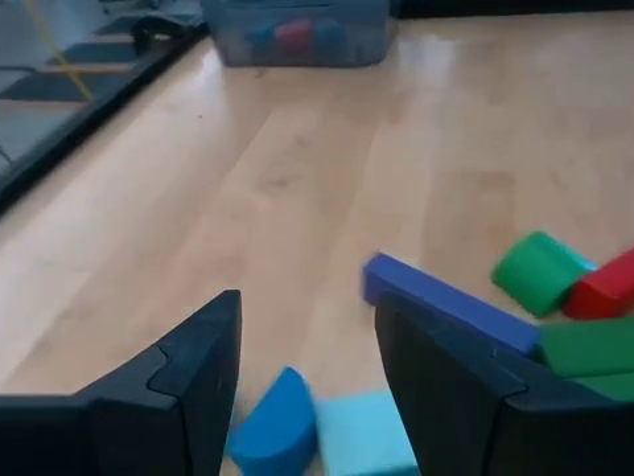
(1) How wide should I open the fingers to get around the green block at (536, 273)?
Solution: 3.0 cm.
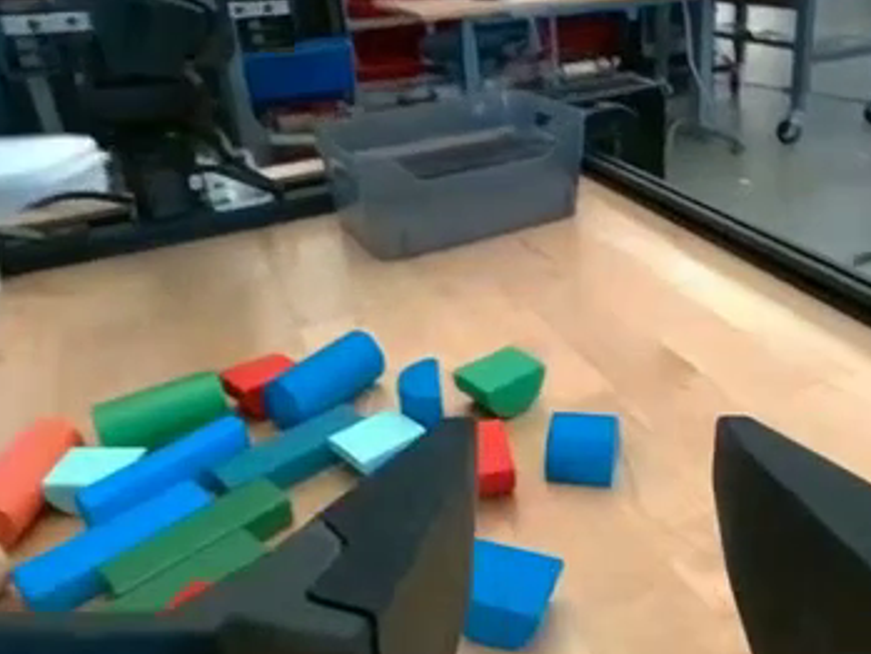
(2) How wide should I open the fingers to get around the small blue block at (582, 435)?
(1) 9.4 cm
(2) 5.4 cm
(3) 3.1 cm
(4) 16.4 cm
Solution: 3
